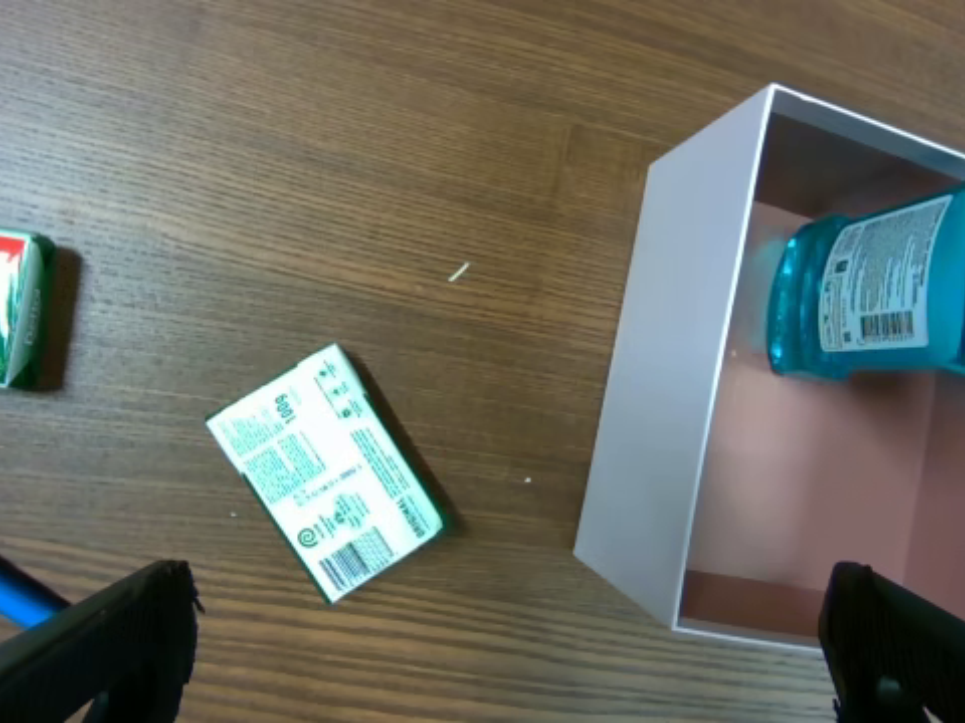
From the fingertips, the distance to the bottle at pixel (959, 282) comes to 21 centimetres.
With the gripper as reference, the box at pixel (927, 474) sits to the right.
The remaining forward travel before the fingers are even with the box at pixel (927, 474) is 21 centimetres.
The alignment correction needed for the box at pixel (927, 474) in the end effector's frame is 22 centimetres to the right and 13 centimetres down.
